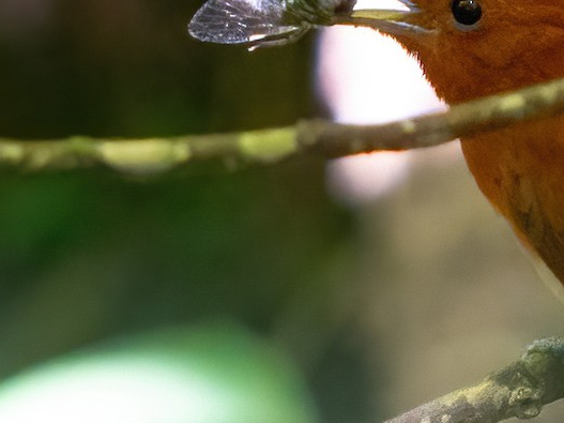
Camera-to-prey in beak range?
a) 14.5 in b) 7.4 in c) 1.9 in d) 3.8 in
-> a
